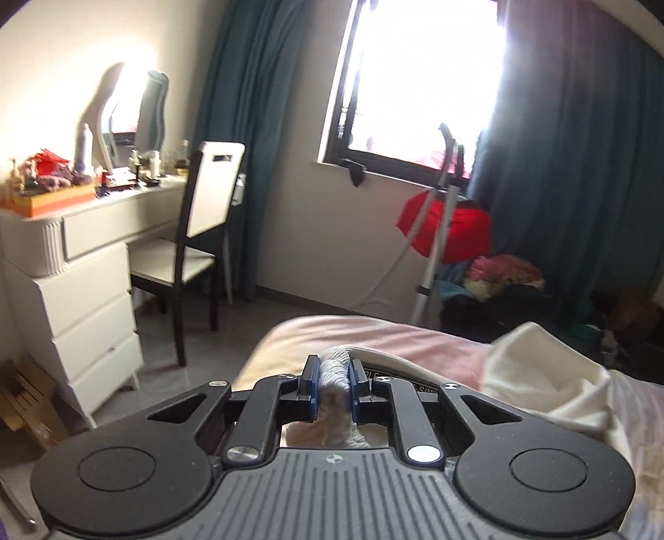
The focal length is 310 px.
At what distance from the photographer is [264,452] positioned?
6.1 centimetres

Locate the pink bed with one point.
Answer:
(415, 336)

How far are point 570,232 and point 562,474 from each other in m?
1.765

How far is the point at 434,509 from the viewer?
0.043m

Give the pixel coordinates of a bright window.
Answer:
(419,79)

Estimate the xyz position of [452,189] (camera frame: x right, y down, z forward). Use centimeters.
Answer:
(39.6, -33.2, 94.1)

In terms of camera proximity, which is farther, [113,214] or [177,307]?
[177,307]

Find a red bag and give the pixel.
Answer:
(448, 233)

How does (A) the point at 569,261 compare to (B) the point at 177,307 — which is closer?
(B) the point at 177,307

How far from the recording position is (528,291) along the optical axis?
102.2 centimetres

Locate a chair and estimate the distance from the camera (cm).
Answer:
(194,233), 106.2 cm

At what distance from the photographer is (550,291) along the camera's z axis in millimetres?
1170

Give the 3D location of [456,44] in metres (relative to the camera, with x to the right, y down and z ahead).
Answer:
(0.663, -1.326, 1.184)

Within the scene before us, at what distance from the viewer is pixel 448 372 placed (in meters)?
0.495

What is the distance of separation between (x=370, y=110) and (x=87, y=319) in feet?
5.340

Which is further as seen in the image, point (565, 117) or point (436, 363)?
point (565, 117)

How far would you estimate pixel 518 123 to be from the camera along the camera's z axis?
44.57 inches

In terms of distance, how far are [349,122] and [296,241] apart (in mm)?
736

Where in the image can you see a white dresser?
[78, 265]

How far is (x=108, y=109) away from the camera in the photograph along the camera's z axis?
80.7 cm

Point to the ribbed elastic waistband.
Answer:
(332, 376)

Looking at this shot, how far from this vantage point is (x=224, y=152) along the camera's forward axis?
101.0cm

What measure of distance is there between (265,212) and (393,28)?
4.369 ft
